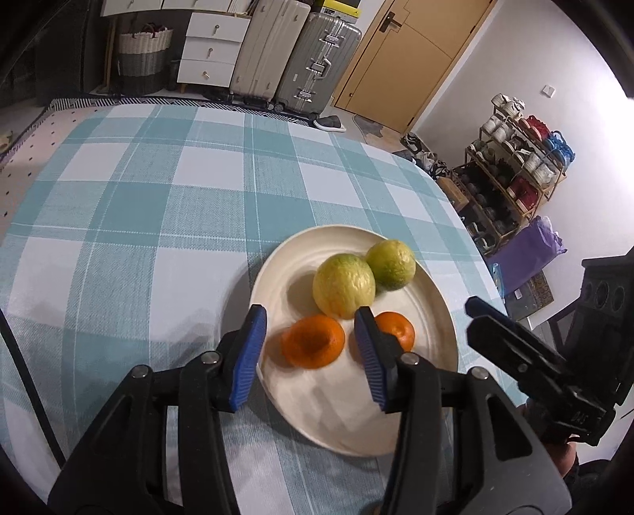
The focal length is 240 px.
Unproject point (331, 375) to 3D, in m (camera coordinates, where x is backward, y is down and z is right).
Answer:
(-0.194, 0.113, 0.017)

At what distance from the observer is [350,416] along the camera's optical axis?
173 mm

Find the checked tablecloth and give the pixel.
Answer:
(139, 206)

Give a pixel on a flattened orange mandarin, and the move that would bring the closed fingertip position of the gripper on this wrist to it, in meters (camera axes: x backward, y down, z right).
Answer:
(313, 341), offset (-0.036, 0.032, 0.002)

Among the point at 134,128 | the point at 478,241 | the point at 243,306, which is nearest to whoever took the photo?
the point at 243,306

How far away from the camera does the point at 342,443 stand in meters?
0.151

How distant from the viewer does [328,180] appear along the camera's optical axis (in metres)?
0.380

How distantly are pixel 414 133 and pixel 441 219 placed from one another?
3.061 m

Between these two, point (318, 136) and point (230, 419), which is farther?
point (318, 136)

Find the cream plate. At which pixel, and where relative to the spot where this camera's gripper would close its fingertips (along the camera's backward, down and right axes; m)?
(274,400), offset (-0.014, 0.072, -0.026)

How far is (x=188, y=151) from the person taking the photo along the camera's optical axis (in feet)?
0.978

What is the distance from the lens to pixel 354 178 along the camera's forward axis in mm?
416

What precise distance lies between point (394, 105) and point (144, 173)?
3136 millimetres

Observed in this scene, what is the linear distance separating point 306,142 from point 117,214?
1.144ft

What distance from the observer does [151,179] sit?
245mm

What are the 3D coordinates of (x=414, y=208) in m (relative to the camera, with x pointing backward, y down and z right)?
(-0.449, -0.079, 0.203)

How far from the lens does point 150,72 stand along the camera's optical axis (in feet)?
3.527

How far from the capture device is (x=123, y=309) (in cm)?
15.7

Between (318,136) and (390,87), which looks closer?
(318,136)

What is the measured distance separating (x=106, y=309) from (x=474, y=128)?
10.091ft
